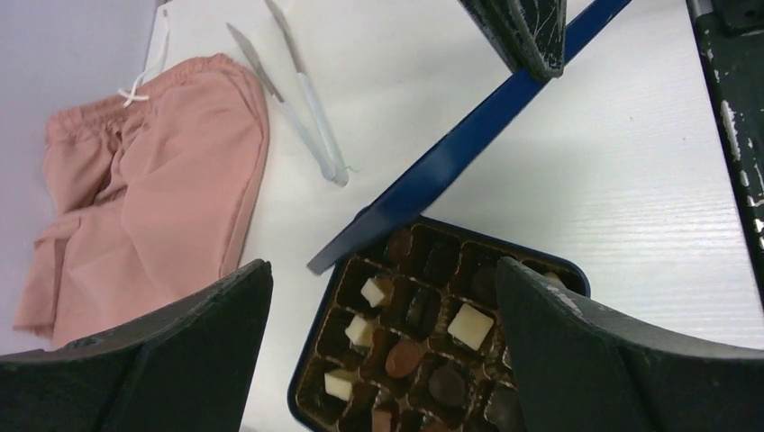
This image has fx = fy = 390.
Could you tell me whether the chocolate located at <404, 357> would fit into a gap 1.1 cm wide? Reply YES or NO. NO
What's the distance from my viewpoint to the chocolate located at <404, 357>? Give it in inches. 12.1
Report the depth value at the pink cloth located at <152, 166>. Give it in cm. 48.4
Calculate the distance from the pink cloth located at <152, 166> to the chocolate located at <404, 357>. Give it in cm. 39.7
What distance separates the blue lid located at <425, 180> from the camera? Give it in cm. 12.3
